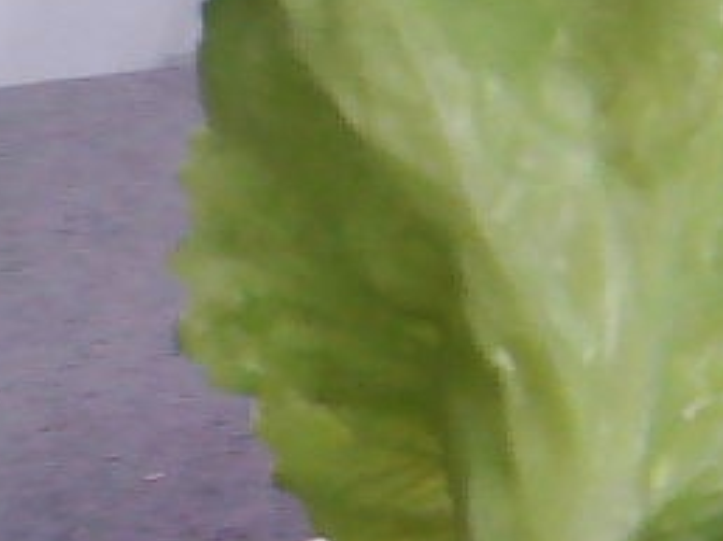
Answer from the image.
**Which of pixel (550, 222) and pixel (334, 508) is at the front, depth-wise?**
pixel (550, 222)

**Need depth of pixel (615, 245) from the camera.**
roughly 10.0 centimetres

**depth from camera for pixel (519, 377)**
roughly 9.9 centimetres

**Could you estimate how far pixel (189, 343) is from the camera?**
roughly 12.6 centimetres

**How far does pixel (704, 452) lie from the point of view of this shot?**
roughly 10.8 centimetres

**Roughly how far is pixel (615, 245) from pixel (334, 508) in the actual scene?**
roughly 3.8 centimetres

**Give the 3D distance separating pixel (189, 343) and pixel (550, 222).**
roughly 4.1 centimetres

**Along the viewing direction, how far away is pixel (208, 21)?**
roughly 11.8 centimetres

